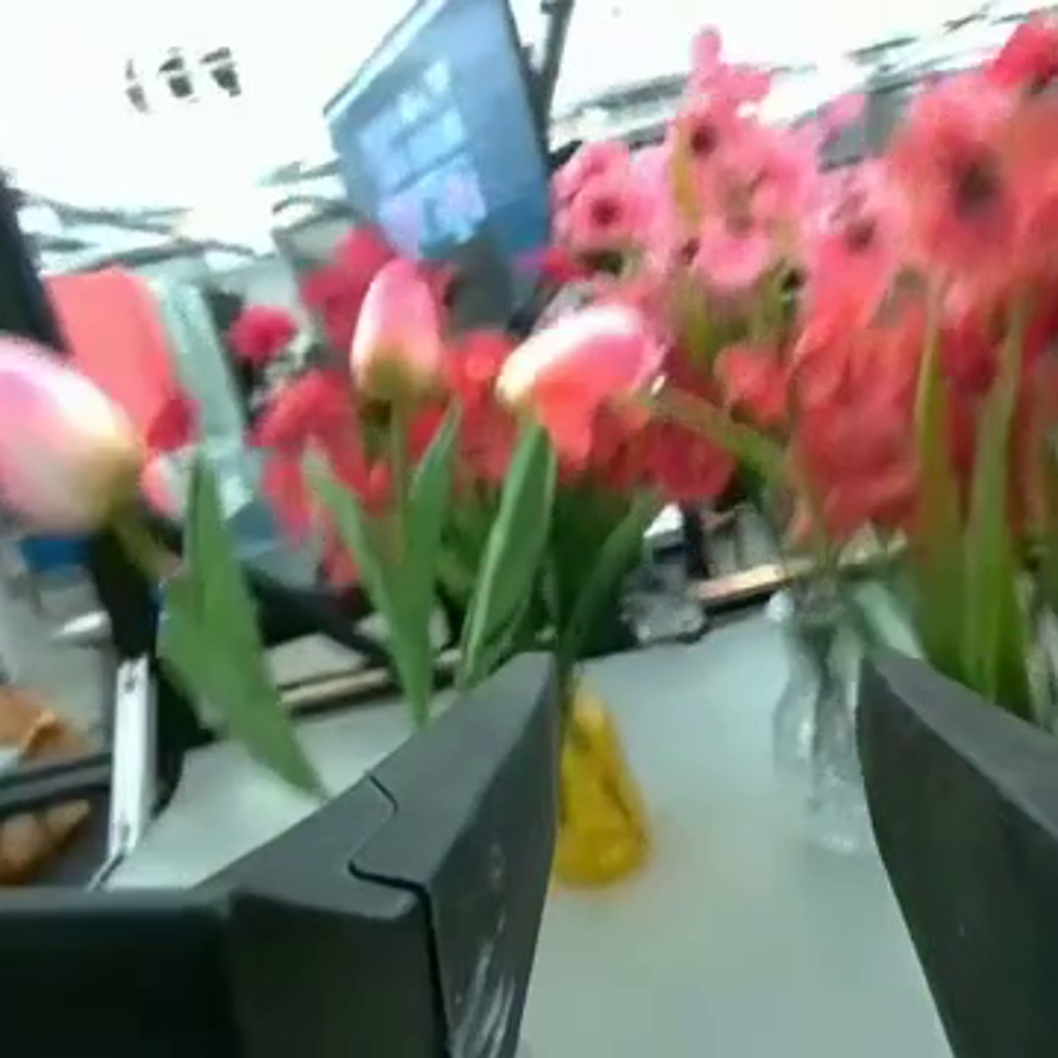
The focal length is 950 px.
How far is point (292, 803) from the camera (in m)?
0.683
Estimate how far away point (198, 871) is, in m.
0.625
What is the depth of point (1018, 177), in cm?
18.8
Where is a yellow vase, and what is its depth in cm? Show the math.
Position in the image: (601, 847)
Endpoints: (599, 885), (610, 714)
Size in pixels = √((610 - 599)² + (885 - 714)²) = 171 px
True size ≈ 9.1 cm
Depth = focal length · true size / size in pixels = 950 · 9.1 / 171 = 50.6 cm
